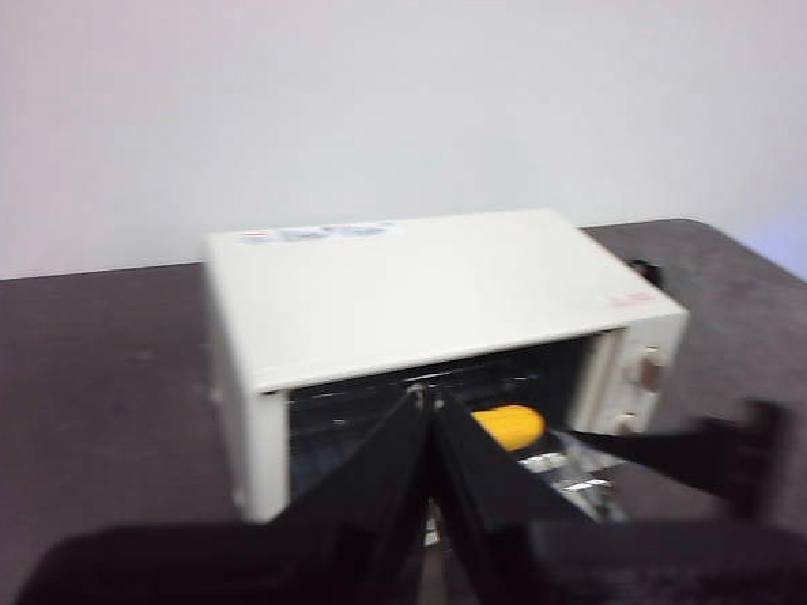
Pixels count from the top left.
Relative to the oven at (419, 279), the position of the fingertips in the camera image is lower.
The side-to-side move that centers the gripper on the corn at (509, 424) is 6.7 centimeters right.
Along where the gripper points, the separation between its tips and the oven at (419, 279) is 37.0 centimeters.
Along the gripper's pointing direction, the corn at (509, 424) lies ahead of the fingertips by 34.2 centimeters.
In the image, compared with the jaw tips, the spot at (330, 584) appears lower.
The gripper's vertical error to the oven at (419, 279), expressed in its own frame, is 10.6 centimeters down.
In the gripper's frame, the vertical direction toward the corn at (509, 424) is down.
